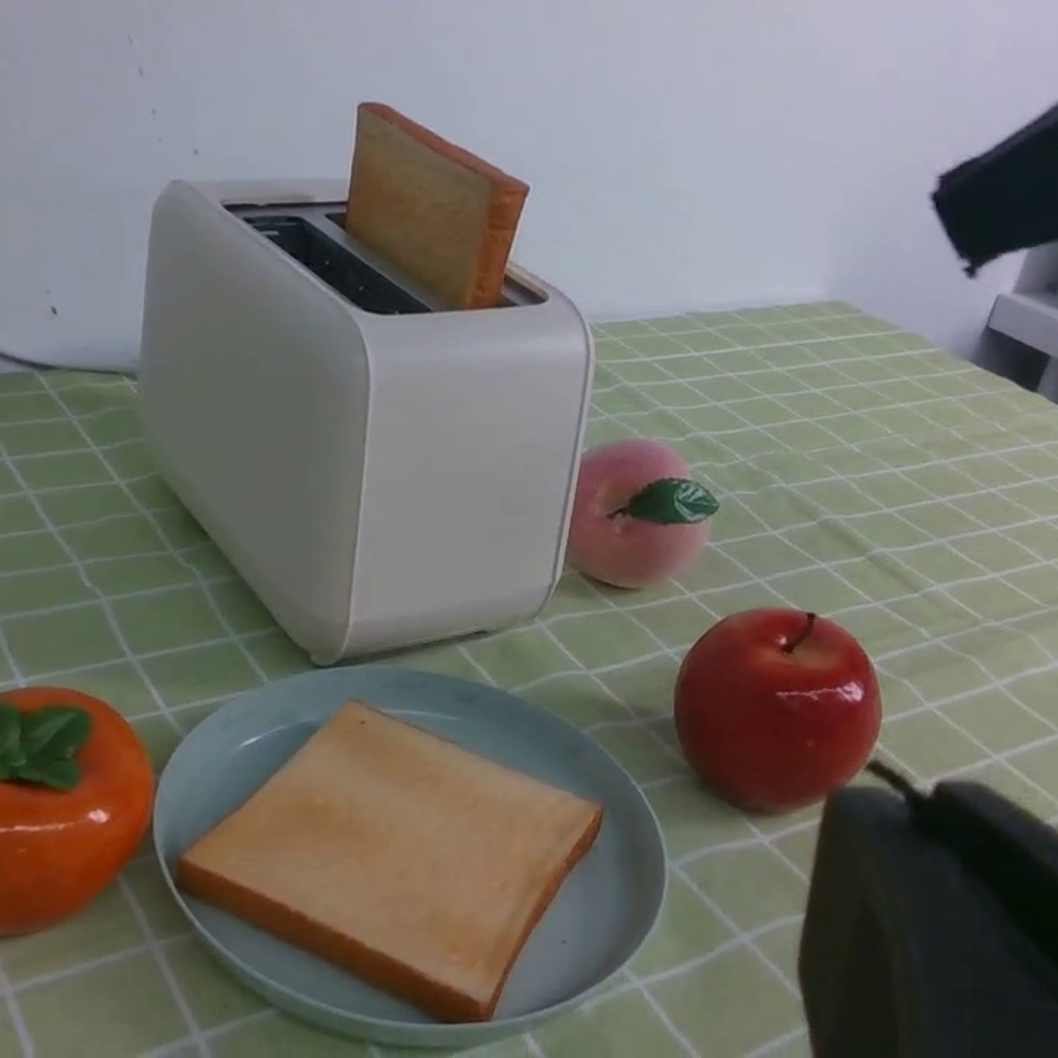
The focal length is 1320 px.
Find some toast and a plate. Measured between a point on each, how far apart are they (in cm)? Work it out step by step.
Toast: pixel (393, 857), depth ≈ 45.6 cm
Plate: pixel (601, 916), depth ≈ 47.4 cm
Difference across the image ≈ 7.9 cm
Depth difference = 47.4 - 45.6 = 1.8 cm
Total distance = √(difference across the image² + depth difference²) = √(7.9² + 1.8²) = 8.1 cm
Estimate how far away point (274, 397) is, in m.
0.548
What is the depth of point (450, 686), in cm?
55.6
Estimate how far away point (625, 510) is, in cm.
64.1
